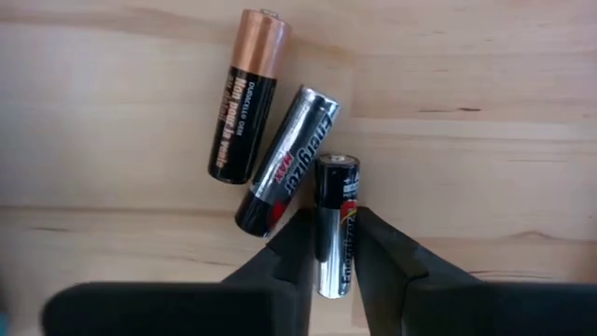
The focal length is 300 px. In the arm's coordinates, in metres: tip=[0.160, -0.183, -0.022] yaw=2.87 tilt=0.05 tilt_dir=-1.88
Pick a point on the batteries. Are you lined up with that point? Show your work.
Batteries: pixel (332, 219)
Spot straight below the gripper: (331, 223)
Offset right in the picture ≈ -0.002 m
Offset up in the picture ≈ 0.014 m
Picture right, in the arm's axes = (cos(yaw), sin(yaw)) = (cos(2.87), sin(2.87)) = (-0.963, 0.268)
Picture up, in the arm's axes = (-sin(yaw), cos(yaw)) = (-0.268, -0.963)
Move = offset right · picture right + offset up · picture up = -0.002 · (-0.963, 0.268) + 0.014 · (-0.268, -0.963) = (-0.002, -0.014) m
Goal = tip + move = (0.160, -0.183) + (-0.002, -0.014) = (0.158, -0.197) m
Distance to move = √((-0.002)² + (-0.014)²) = 0.014 m
Lined up (within 0.02 m)? 0.014 < 0.02, so yes
